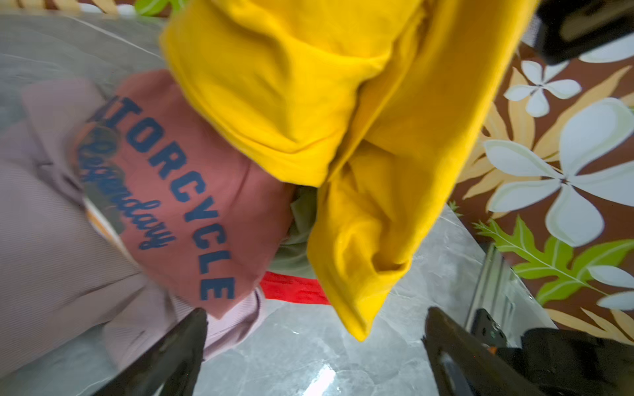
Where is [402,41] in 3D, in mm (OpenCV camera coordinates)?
(40, -67, 103)

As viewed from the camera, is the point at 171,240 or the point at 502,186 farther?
the point at 502,186

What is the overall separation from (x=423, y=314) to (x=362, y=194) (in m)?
0.318

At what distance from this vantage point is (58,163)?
0.202m

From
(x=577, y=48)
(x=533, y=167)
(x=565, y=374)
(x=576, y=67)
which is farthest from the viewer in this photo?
(x=533, y=167)

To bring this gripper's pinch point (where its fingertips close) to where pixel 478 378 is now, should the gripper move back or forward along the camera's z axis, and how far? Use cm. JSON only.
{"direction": "back", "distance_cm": 2.9}

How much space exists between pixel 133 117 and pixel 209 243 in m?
0.115

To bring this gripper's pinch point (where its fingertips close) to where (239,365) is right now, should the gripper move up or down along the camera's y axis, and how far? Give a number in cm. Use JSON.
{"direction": "down", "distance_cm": 11.1}

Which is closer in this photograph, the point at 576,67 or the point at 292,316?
the point at 292,316

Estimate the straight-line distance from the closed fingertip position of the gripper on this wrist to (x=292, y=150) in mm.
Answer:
76

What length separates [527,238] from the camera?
20.22 inches

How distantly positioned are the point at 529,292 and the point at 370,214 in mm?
668

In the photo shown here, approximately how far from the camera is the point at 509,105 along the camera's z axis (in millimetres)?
453

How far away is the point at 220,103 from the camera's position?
97 millimetres

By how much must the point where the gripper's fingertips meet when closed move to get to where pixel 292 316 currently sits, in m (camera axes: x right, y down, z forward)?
(-0.028, 0.087, 0.175)

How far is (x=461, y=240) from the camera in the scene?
516mm

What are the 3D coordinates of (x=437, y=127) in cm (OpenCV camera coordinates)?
(5.9, -3.1, 10.7)

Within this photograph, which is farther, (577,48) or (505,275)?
(505,275)

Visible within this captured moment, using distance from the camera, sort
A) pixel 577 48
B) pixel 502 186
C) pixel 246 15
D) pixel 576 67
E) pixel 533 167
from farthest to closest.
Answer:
1. pixel 502 186
2. pixel 533 167
3. pixel 576 67
4. pixel 577 48
5. pixel 246 15

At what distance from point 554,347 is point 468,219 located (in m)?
0.351

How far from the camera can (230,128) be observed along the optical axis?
10.2cm

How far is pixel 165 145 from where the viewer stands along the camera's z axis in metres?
0.187

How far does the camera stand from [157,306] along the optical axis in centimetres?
17.9

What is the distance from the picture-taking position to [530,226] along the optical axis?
501 millimetres

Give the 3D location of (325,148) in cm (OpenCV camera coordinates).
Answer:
(0.5, -2.5, 12.7)

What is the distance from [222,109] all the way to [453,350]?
124 mm

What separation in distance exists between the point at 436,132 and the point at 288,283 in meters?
0.229
